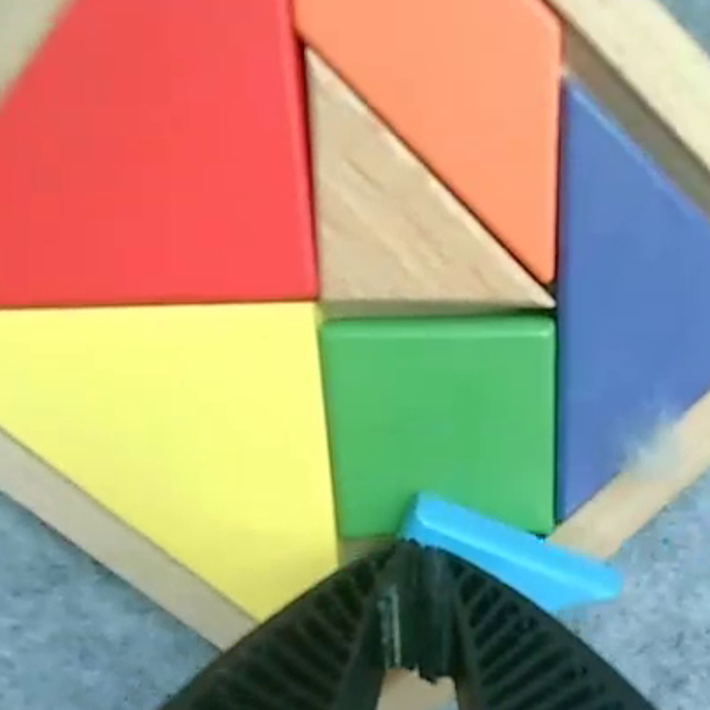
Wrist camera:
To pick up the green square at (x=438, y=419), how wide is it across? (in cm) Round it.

3

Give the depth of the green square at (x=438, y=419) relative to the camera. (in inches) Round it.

5

